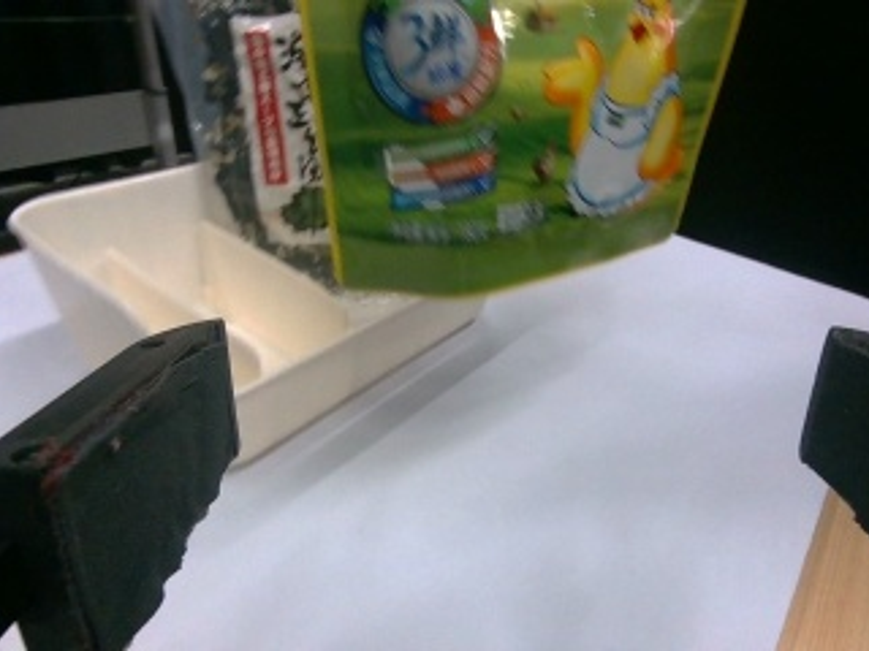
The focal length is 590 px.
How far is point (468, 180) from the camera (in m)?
0.203
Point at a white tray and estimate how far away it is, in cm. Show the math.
Location: (351, 343)
Edges: (14, 212), (365, 384)
Size in pixels = √((365 − 14)² + (384 − 212)²) = 391 px
Real size ≈ 18.0 cm
Depth = focal length × real size / size in pixels = 590 × 18.0 / 391 = 27.2 cm
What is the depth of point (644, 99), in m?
0.209
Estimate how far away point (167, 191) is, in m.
0.323
